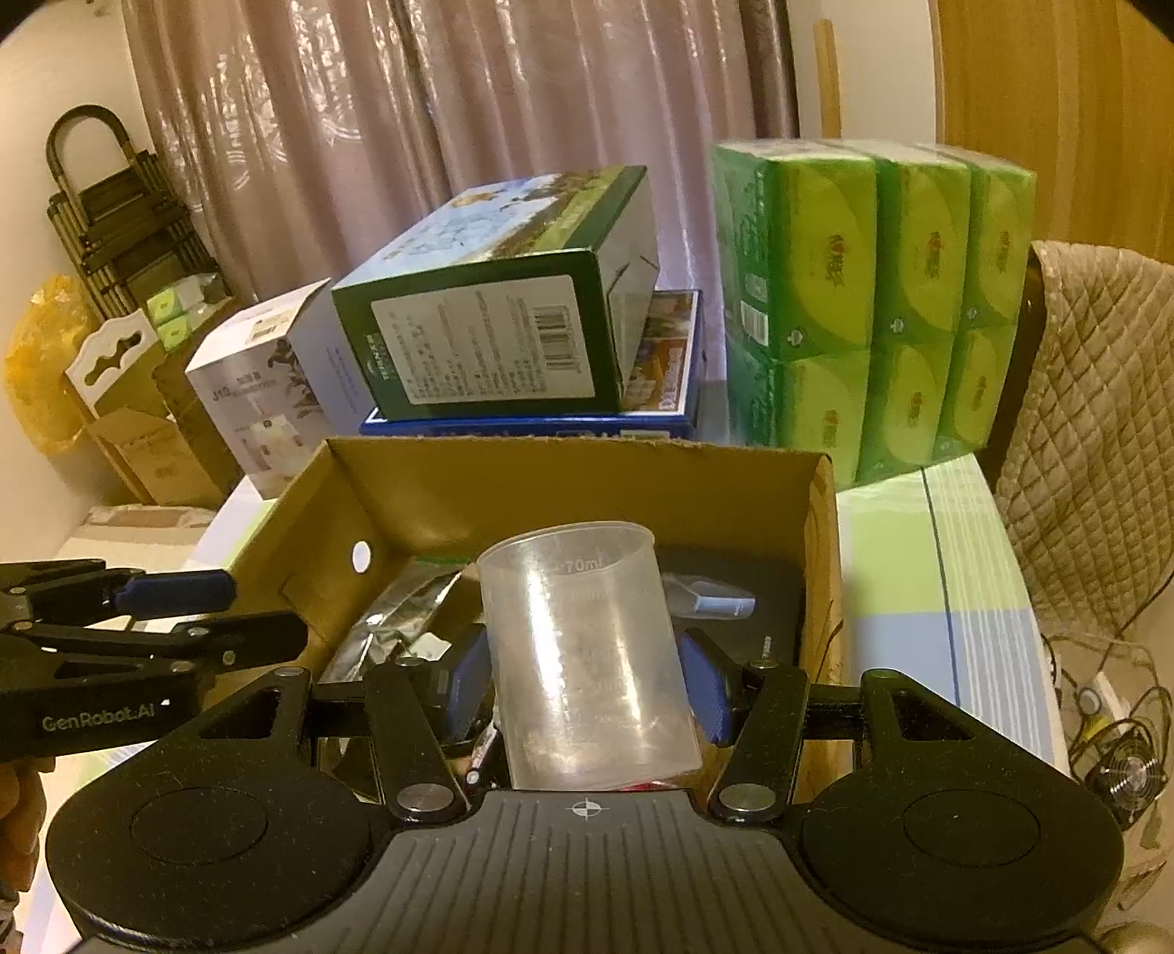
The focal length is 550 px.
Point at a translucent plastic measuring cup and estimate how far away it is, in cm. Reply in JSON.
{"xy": [593, 704], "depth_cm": 12.0}
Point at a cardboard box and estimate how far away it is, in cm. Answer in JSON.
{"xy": [511, 303], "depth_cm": 33.5}
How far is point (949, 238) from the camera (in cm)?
27.9
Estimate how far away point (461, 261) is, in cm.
32.6
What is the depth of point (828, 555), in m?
0.234
